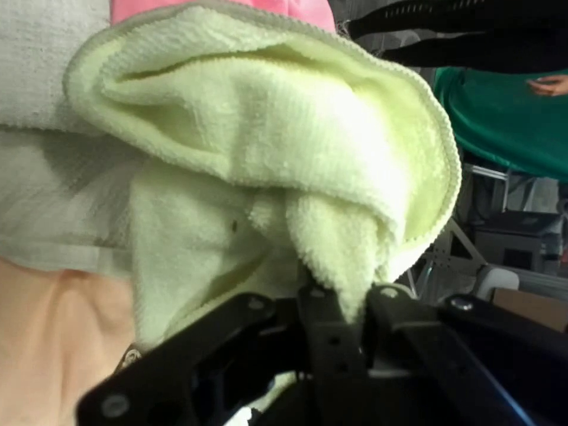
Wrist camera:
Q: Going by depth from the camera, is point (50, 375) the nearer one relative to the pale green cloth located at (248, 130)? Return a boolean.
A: false
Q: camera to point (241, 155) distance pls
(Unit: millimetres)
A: 140 millimetres
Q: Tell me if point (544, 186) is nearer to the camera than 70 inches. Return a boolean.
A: false
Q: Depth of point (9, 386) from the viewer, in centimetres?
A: 21.0 centimetres
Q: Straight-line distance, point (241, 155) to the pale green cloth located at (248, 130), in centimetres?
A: 0.8 centimetres
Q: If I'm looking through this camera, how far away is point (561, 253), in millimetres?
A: 3016 millimetres
